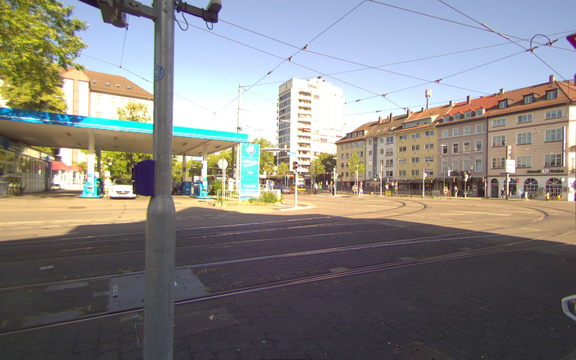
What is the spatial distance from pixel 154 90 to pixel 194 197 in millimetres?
22894

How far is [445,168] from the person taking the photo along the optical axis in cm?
6156

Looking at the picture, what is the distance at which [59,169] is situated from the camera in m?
44.6

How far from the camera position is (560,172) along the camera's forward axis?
4558 centimetres

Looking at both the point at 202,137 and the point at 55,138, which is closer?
the point at 202,137

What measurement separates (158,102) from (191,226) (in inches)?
313

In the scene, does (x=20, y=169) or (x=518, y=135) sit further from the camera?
(x=518, y=135)

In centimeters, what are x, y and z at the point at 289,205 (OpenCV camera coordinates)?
(-3, 141, 1867)

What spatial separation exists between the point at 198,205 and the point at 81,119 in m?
9.69

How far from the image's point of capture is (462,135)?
58611 millimetres

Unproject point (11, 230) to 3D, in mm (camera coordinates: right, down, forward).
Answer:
(-7881, 1312, 8346)

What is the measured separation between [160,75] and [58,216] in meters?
13.7

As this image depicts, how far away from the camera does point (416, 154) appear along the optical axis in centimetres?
6745

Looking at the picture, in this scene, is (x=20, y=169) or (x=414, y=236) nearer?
(x=414, y=236)

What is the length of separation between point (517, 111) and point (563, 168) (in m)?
11.5

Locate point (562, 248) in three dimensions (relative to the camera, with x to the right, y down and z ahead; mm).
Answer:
(6127, 1440, 6651)

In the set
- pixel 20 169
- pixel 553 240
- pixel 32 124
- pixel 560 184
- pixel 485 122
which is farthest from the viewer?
pixel 485 122

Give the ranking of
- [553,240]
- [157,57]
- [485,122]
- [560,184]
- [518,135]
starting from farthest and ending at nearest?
[485,122] > [518,135] > [560,184] > [553,240] > [157,57]

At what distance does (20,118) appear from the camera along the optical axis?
17.1 meters

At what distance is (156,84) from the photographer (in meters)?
1.57

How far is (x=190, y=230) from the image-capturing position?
8.00 m

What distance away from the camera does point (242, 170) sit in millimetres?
19712

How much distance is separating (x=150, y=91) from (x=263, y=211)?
1353cm
